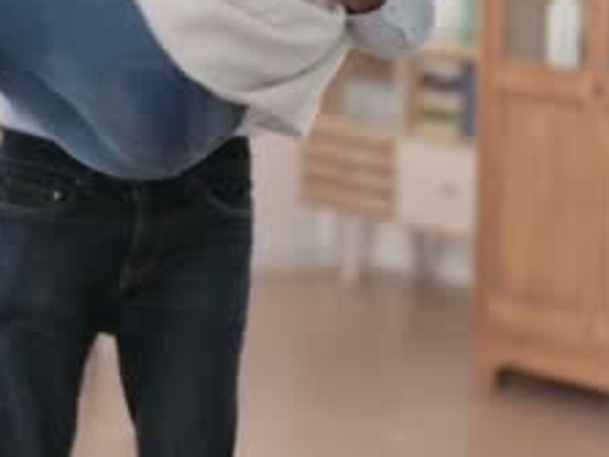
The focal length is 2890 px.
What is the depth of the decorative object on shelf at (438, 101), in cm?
785.2
